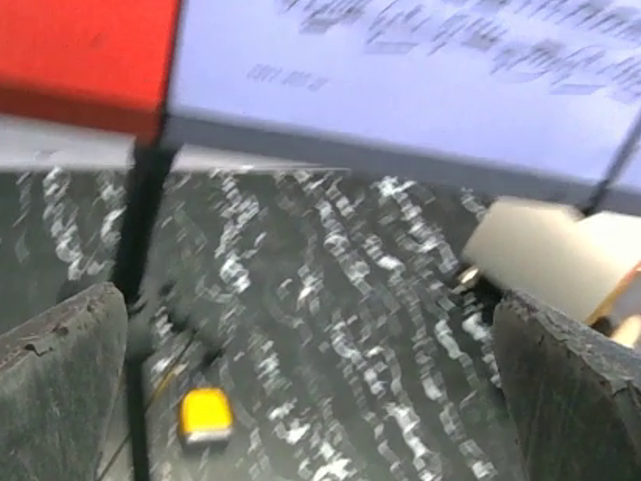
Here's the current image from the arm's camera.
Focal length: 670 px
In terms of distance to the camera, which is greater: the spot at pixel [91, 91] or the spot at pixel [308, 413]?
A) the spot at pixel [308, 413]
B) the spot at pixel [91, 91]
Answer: A
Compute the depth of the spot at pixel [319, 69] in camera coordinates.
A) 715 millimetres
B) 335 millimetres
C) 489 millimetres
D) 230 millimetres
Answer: D
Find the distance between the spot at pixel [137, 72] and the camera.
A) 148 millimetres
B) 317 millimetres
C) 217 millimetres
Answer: C
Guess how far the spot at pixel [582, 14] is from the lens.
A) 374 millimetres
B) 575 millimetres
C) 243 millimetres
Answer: C
